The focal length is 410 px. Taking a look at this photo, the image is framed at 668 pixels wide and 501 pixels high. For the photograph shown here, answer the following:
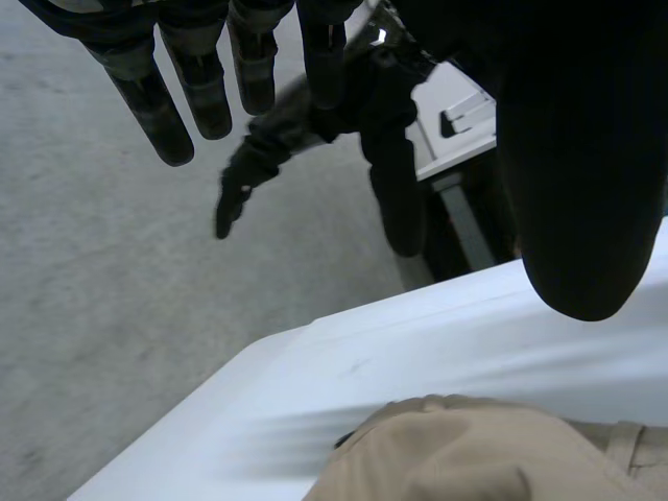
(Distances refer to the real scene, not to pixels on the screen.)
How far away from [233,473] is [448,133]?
1.722 meters

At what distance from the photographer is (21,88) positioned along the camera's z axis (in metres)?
0.675

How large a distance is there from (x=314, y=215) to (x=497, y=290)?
821mm

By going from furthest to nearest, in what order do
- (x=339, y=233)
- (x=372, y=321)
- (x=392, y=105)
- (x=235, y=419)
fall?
(x=339, y=233)
(x=372, y=321)
(x=235, y=419)
(x=392, y=105)

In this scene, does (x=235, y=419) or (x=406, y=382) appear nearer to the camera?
(x=406, y=382)

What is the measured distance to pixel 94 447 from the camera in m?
0.598

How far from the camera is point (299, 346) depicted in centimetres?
70.3

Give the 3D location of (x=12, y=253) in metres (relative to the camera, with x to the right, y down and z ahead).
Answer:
(-0.470, -0.001, 0.590)

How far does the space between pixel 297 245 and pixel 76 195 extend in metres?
0.587

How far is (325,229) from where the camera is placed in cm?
131.4

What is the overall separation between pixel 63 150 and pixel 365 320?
23.33 inches

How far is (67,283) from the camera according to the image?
0.639 m

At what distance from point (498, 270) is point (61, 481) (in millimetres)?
681

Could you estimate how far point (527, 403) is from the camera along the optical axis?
0.310 m

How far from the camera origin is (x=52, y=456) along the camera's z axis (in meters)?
0.555

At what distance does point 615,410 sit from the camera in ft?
0.868

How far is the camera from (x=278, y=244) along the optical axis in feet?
3.592

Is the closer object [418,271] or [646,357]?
[646,357]

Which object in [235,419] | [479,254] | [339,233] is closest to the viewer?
[235,419]

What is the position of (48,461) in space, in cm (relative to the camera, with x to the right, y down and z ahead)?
(-38.8, 28.1, 54.9)

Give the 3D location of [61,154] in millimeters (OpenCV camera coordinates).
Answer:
(-468, -169, 694)

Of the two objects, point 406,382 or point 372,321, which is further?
point 372,321

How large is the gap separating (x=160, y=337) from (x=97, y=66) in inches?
21.80
